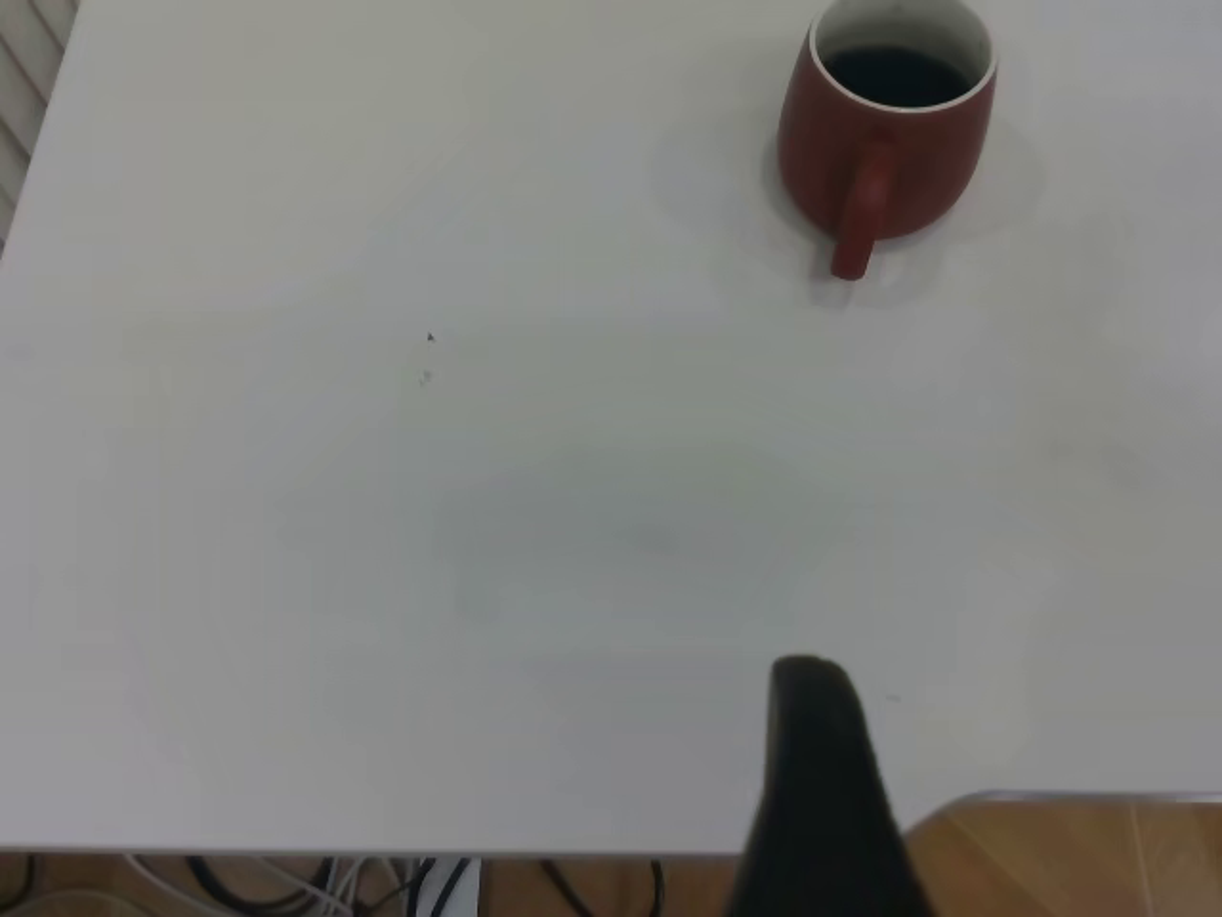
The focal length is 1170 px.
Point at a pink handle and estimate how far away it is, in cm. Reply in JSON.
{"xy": [867, 199], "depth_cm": 49.8}
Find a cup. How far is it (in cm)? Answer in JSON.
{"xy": [898, 163], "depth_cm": 49.7}
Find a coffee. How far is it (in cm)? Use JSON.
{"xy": [898, 77], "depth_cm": 54.9}
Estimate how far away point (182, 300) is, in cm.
56.7
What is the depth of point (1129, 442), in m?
0.519
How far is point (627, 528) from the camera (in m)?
0.508
